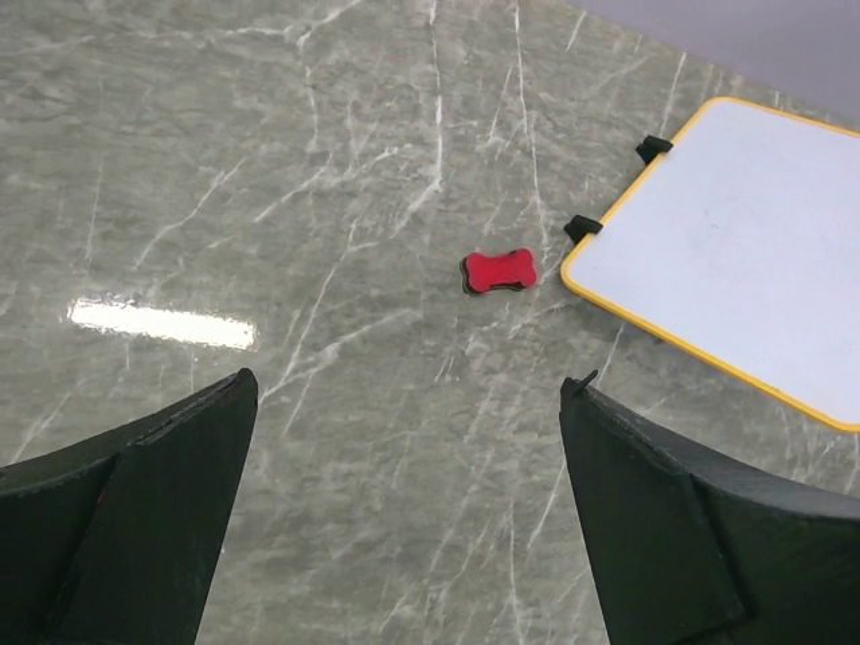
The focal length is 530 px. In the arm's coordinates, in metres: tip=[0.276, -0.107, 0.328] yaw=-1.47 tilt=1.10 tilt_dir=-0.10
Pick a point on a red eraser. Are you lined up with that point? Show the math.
Red eraser: at (512, 269)
Going straight down, the gripper lands at: (287, 407)
Gap right in the picture ≈ 0.202 m
Gap up in the picture ≈ 0.135 m
Picture right, in the arm's axes = (cos(yaw), sin(yaw)) = (cos(-1.47), sin(-1.47)) = (0.101, -0.995)
Picture up, in the arm's axes = (-sin(yaw), cos(yaw)) = (0.995, 0.101)
Move = gap right × picture right + gap up × picture up = 0.202 × (0.101, -0.995) + 0.135 × (0.995, 0.101) = (0.155, -0.187) m
Target = tip + move = (0.276, -0.107) + (0.155, -0.187) = (0.431, -0.294) m
Length of the move = √(0.155² + (-0.187)²) = 0.243 m
Lined up (within 0.02 m)? 0.243 ≥ 0.02, so no
